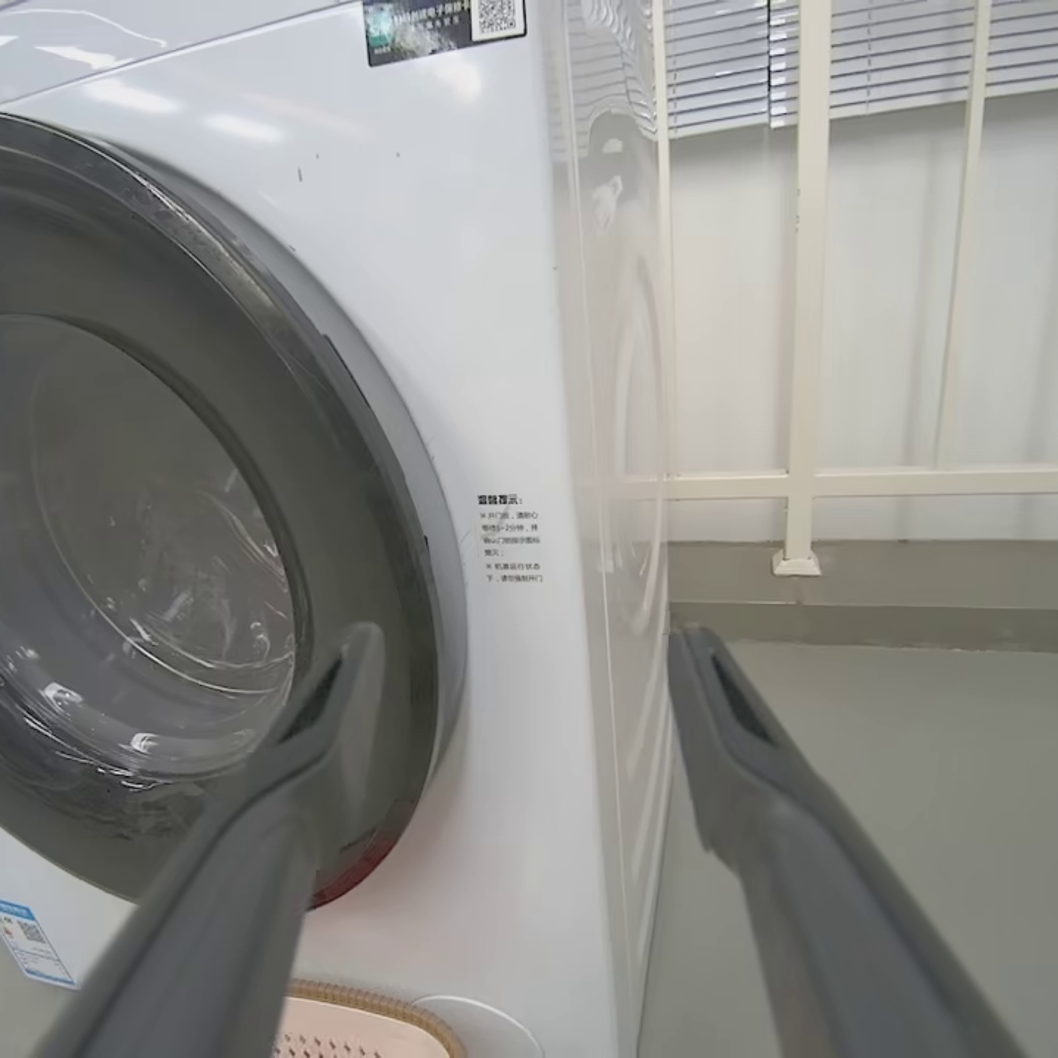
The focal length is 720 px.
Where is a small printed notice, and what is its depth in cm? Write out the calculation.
Pixel: (507, 519)
Edge pixels: (509, 494), (513, 584)
Size in the image = √((513 - 509)² + (584 - 494)²) = 90 px
True size ≈ 4.5 cm
Depth = focal length × true size / size in the image = 720 × 4.5 / 90 = 36.0 cm
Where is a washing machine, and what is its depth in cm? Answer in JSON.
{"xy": [174, 276], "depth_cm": 31.2}
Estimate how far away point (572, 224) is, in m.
0.317
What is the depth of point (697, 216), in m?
1.139
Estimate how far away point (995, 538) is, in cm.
124.7
